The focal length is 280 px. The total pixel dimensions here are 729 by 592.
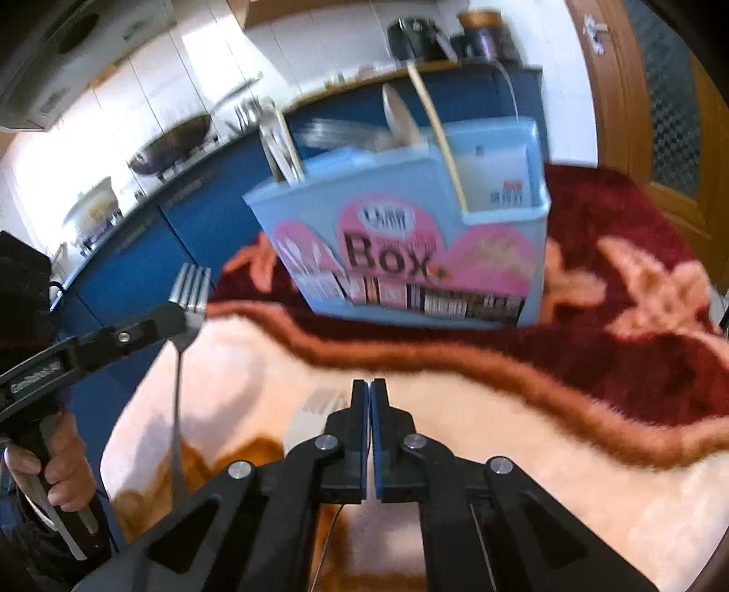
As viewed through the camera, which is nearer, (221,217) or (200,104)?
(221,217)

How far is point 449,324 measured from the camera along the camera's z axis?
173 mm

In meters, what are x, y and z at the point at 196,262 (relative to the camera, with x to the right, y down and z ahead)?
(-0.452, -0.144, 0.643)

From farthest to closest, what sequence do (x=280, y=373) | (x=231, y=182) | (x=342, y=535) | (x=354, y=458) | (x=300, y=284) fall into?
1. (x=231, y=182)
2. (x=300, y=284)
3. (x=280, y=373)
4. (x=342, y=535)
5. (x=354, y=458)

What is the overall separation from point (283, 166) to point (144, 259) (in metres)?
0.633

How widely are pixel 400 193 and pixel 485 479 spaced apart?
120 millimetres

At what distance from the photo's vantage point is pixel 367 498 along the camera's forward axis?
0.115m

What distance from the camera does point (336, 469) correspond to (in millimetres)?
72

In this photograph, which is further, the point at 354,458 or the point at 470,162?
the point at 470,162

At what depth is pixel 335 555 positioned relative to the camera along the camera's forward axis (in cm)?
9.7

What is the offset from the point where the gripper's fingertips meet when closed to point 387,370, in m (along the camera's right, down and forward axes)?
(0.012, -0.004, 0.036)

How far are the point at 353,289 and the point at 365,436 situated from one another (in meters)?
0.115

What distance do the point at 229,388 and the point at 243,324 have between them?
0.075 m

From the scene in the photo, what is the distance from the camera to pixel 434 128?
5.40 inches

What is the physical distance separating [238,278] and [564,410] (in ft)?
1.220

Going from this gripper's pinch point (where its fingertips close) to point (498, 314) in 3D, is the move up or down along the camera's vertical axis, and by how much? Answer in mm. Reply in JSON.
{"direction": "up", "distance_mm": 37}

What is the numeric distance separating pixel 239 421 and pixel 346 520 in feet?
0.350

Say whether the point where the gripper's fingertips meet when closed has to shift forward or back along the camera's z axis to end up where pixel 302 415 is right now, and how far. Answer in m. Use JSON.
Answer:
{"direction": "forward", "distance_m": 0.024}

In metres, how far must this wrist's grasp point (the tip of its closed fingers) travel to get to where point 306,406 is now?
0.052

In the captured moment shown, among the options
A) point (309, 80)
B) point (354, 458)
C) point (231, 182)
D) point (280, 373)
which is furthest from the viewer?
point (309, 80)

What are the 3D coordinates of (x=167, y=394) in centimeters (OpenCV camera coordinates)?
(-20.6, 8.2, 23.0)

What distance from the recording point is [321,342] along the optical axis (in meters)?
0.203

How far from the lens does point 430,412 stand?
0.137m

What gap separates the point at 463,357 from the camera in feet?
0.502

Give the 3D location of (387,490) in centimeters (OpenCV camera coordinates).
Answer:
(0.6, 4.7, 6.6)

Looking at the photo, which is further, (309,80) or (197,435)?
(309,80)

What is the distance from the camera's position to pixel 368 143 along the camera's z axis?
12.0 cm
